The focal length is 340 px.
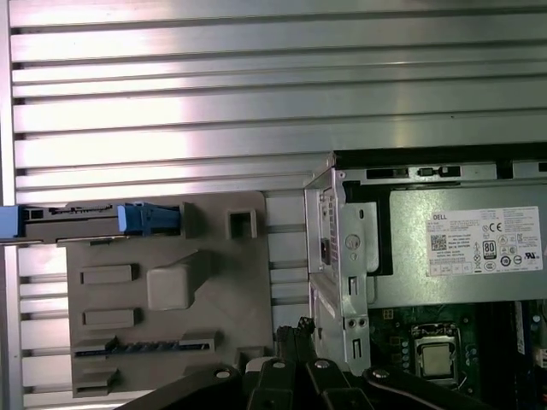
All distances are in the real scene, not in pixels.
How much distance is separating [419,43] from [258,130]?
21.1cm

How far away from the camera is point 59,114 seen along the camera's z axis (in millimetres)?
374

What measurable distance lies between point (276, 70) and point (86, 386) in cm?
39.1

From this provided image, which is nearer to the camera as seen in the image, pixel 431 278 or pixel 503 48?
pixel 431 278

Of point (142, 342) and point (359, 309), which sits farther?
point (142, 342)

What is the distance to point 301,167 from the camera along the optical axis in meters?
0.378

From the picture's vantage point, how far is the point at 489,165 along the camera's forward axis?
21.1cm

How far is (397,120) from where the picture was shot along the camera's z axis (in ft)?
1.254

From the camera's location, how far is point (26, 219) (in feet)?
0.712

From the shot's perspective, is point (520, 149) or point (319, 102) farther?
point (319, 102)

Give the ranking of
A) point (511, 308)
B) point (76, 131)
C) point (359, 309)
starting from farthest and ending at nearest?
point (76, 131)
point (511, 308)
point (359, 309)

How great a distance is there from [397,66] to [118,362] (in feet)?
1.479

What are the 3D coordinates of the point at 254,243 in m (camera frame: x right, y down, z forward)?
(-0.021, 0.038, 0.368)

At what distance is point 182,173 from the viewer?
1.230ft

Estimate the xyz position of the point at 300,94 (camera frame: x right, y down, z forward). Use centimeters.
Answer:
(3.0, -12.9, 38.0)

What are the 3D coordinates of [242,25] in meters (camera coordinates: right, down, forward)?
(-0.036, -0.208, 0.380)

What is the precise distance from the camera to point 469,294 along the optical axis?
21.9 cm

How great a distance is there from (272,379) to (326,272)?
0.240m

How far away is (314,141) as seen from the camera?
379mm

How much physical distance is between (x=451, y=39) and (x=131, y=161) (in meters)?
0.391

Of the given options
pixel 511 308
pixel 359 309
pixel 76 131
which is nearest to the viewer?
pixel 359 309

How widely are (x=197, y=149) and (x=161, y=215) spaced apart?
0.405 feet

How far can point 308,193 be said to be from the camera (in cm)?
36.6
